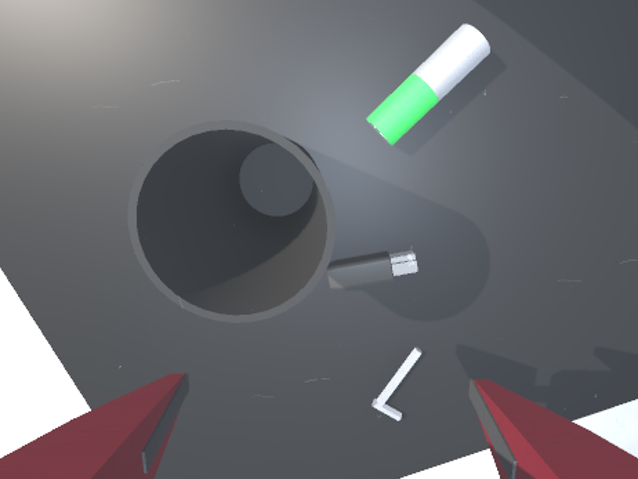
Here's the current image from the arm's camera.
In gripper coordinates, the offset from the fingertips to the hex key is 4 centimeters to the right, 10 centimeters down and 13 centimeters forward.
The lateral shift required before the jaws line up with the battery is 5 centimeters to the right.
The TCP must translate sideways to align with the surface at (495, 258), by 10 centimeters to the right.
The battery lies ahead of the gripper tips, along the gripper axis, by 11 centimeters.
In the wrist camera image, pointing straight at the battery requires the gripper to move up.
